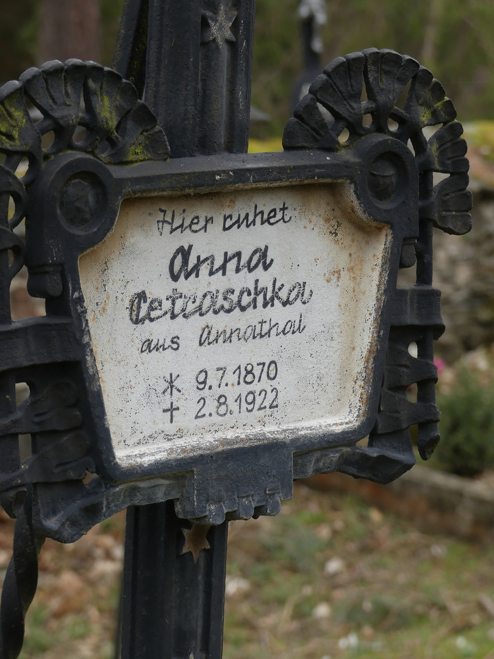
Compute the depth of the white enamel plaque at 235,318 in camera coordinates. (Unit: cm)
Answer: The z-distance from the camera to the white enamel plaque at 235,318 is 106.6 cm.
the depth at the point at 249,238 in cm?
Answer: In camera coordinates, the point at 249,238 has a depth of 105.7 cm.
Which of the two, the point at 78,302 or the metal star ornament at 196,540, is further from the camera?
Answer: Between the point at 78,302 and the metal star ornament at 196,540, the one lying at greater depth is the metal star ornament at 196,540.
Please tell me the depth of the point at 144,426 as seen from the camera. (Unit: cm)
Answer: The estimated depth of the point at 144,426 from the camera is 103.0 cm.
